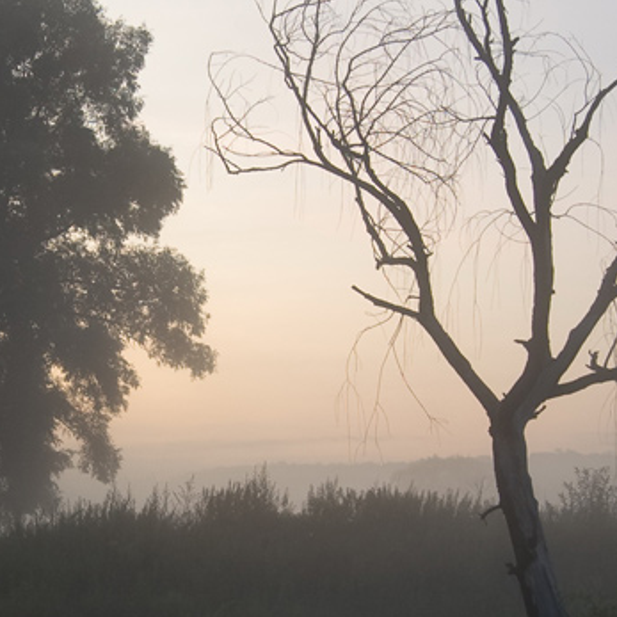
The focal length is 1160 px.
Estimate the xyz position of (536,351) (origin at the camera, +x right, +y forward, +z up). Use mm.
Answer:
(2449, 12289, -461)

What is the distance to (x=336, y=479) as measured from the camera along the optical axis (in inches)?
834

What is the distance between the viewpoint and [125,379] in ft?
99.1

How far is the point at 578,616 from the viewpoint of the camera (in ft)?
49.4

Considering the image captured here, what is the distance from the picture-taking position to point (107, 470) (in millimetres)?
30437

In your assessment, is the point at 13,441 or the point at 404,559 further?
the point at 13,441

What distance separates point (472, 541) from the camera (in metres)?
19.6

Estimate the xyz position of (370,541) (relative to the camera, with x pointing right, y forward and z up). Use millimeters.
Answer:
(1041, 19173, -3875)

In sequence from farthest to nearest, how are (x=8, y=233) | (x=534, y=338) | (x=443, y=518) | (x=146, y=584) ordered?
(x=8, y=233)
(x=443, y=518)
(x=146, y=584)
(x=534, y=338)

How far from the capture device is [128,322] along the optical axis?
29.8 metres

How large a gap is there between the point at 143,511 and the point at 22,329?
925 centimetres

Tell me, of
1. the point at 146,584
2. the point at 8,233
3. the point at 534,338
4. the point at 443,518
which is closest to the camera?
the point at 534,338

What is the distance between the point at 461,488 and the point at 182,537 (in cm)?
585

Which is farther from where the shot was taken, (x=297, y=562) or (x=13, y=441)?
(x=13, y=441)

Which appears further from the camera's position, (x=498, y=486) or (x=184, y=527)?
(x=184, y=527)

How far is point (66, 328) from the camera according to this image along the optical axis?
1125 inches

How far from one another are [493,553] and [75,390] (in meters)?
13.9

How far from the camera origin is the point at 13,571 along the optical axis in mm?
17570

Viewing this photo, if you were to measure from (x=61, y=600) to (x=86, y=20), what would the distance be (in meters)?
17.5

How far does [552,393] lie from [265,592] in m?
6.76

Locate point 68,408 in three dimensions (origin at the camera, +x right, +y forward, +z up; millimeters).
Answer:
(-5872, 29523, -2484)

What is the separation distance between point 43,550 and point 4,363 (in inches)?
399

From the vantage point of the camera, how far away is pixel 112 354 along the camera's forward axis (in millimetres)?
29576
